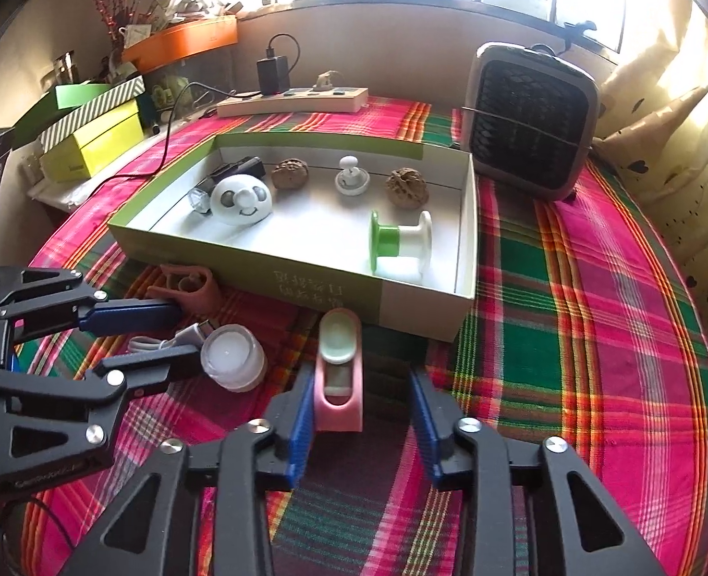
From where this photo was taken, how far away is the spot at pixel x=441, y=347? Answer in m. The depth is 0.136 metres.
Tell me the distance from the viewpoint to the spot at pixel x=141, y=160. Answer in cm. It's 32.5 centimetres away.
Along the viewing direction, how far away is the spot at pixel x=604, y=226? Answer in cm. Estimated at 21.0 centimetres.
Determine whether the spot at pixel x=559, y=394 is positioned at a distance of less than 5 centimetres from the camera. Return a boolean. False
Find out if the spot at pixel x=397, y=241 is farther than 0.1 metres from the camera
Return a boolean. True
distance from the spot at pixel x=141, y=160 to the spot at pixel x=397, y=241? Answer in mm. The distance is about 416 millimetres.
